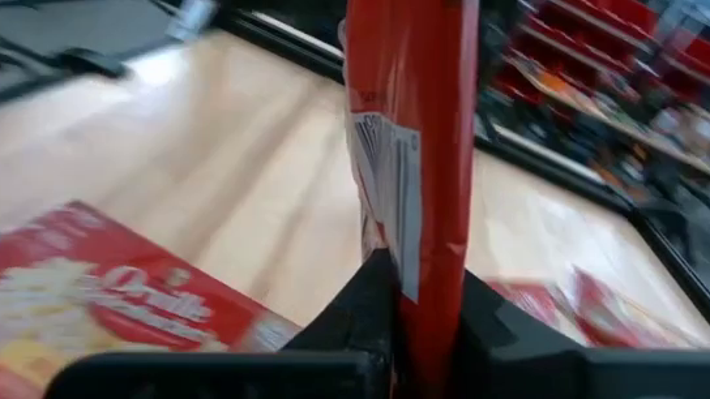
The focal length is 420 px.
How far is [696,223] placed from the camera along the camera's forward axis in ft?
10.947

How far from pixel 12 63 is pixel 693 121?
12.378 ft

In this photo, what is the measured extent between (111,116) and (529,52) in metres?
3.731

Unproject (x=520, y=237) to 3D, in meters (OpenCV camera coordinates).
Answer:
(0.186, 0.043, 0.477)

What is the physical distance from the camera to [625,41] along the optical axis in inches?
136.80

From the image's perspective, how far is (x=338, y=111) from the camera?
21.84 inches

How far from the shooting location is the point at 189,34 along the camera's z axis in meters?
0.561

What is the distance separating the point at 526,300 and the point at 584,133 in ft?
9.848

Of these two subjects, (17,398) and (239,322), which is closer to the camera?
(17,398)

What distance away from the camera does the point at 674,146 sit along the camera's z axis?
2.857 metres

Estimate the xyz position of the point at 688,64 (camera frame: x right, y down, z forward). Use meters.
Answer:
(2.839, -1.151, 3.539)

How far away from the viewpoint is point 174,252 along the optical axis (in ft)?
0.869

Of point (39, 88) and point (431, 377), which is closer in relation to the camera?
point (431, 377)

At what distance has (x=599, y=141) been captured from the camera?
2.911 meters

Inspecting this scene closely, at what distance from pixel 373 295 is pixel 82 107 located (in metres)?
0.363

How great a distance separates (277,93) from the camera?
52.7 cm

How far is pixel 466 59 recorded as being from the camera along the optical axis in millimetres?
67

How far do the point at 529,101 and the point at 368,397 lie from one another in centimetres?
324.5

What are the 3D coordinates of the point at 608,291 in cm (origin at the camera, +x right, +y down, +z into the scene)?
(26.3, 9.5, 43.6)

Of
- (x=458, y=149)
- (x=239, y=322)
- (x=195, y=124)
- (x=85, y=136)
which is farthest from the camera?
(x=195, y=124)

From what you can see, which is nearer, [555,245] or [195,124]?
[195,124]

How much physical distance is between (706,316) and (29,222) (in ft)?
2.204

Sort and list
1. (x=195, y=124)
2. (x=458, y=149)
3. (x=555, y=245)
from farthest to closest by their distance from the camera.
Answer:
1. (x=555, y=245)
2. (x=195, y=124)
3. (x=458, y=149)
